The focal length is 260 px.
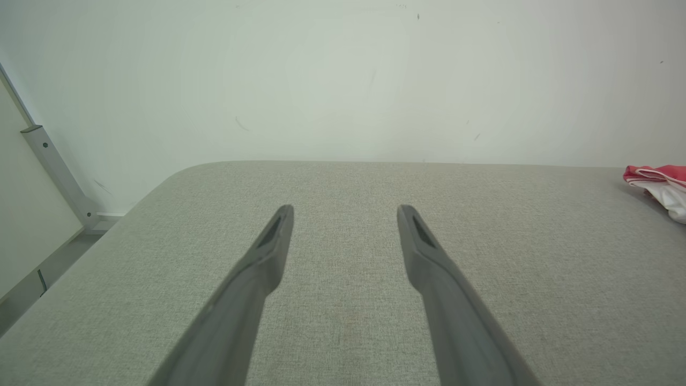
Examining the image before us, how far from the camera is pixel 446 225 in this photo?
1.023ft

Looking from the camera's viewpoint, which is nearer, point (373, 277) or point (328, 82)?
point (373, 277)

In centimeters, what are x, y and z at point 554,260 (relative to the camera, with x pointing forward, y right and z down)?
(26.8, 22.7, 8.0)

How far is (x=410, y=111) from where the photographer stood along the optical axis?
0.586 meters

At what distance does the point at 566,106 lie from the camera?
57.1 centimetres

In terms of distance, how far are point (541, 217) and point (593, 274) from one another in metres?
0.089

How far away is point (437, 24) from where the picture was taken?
0.497 m

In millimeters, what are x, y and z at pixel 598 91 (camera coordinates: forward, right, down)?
(551, 578, -209)

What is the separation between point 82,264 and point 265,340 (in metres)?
0.250

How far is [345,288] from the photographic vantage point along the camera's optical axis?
247 millimetres

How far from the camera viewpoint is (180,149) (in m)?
0.645

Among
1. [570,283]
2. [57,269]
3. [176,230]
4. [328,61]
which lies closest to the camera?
[570,283]

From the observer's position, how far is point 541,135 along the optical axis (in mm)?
608

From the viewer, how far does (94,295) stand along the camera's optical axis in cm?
25.0

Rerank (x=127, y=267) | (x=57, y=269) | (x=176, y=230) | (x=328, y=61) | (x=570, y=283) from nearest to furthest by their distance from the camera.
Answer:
(x=570, y=283) → (x=127, y=267) → (x=176, y=230) → (x=328, y=61) → (x=57, y=269)

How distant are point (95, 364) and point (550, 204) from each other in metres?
0.524

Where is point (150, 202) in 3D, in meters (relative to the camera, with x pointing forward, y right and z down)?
(0.391, -0.287, 0.026)

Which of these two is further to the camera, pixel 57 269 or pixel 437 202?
pixel 57 269

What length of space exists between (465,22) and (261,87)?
43.2 cm

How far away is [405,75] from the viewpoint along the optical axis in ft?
1.799

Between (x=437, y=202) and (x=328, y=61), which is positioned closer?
(x=437, y=202)

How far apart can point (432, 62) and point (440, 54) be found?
0.068 ft

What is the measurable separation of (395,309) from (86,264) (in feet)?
1.132
